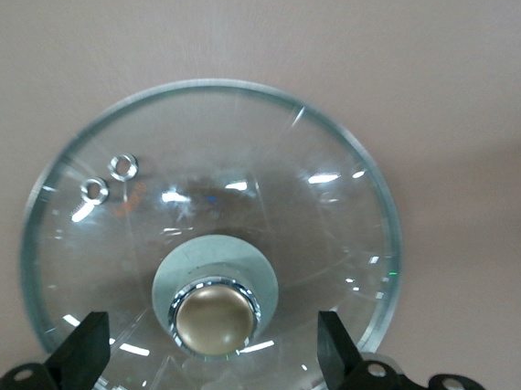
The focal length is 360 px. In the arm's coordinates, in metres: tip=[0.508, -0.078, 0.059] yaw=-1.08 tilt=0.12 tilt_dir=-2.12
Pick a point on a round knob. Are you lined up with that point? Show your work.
Round knob: at (214, 319)
Going straight down, the gripper lands at: (214, 311)
Offset right in the picture ≈ 0.000 m
Offset up in the picture ≈ -0.004 m
Picture right, in the arm's axes = (cos(yaw), sin(yaw)) = (cos(-1.08), sin(-1.08)) = (0.471, -0.882)
Picture up, in the arm's axes = (-sin(yaw), cos(yaw)) = (0.882, 0.471)
Move = offset right × picture right + offset up × picture up = 0.000 × (0.471, -0.882) + (-0.004) × (0.882, 0.471) = (-0.004, -0.002) m
Goal = tip + move = (0.508, -0.078) + (-0.004, -0.002) = (0.504, -0.080) m
Distance to move = √((-0.004)² + (-0.002)²) = 0.004 m
Lined up (within 0.02 m)? 0.004 < 0.02, so yes
